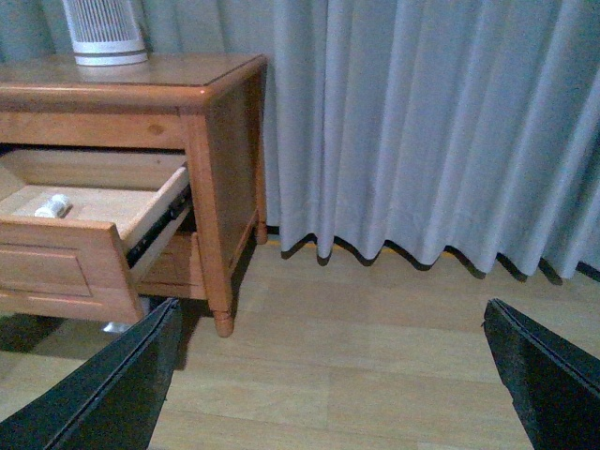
My fingers vs the drawer at x=76, y=266: how far apart, left to right? Use a full sentence.
The TCP must translate sideways to align with the drawer at x=76, y=266, by 10.0 in left.
Please report the distance between the lens and the drawer at x=76, y=266. Use a full sentence.
As far as I can tell, the drawer at x=76, y=266 is 15.9 in from the camera.
